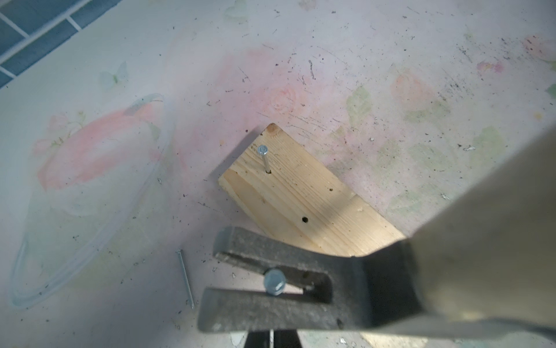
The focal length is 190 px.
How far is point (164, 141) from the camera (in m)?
0.239
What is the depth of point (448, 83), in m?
0.229
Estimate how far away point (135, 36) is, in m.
0.281
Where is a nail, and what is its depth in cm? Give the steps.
Position in the image: (263, 150)
Endpoints: (261, 145), (265, 172)
Size in the image = sqrt((265 - 261)^2 + (172 - 145)^2) = 27 px
Physical size ≈ 2.4 cm
Distance = focal length * physical size / size in the image = 190 * 2.4 / 27 = 16.9 cm
